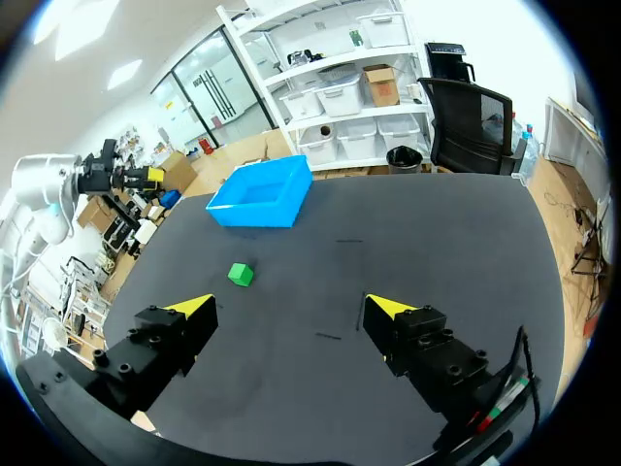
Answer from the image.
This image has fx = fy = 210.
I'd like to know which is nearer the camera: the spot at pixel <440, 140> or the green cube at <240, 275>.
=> The green cube at <240, 275>
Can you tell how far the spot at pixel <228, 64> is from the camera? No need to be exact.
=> 254 centimetres
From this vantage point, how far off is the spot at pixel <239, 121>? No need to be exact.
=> 341 centimetres
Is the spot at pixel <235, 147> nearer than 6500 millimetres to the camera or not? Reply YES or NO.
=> YES
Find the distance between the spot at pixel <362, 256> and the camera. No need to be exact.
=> 31 centimetres
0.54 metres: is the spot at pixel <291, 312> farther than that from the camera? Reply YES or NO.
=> NO
